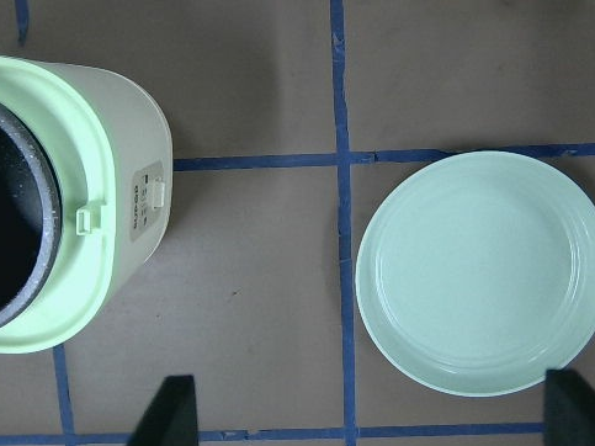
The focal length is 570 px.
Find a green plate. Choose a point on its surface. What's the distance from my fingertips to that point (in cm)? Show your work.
Where the fingertips would meet: at (367, 387), depth ≈ 16.0 cm
Green plate: at (484, 279), depth ≈ 46.5 cm
Ahead = object depth - fingertip depth = 46.5 - 16.0 = 30.5 cm
Right of the fingertips ≈ 11.6 cm
Down from the fingertips ≈ 2.6 cm
Straight-line distance = √(ahead² + right² + down²) = √(30.5² + 11.6² + 2.6²) = 32.7 cm
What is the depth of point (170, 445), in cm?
12.1
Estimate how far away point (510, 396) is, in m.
0.49
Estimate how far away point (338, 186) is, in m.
0.46
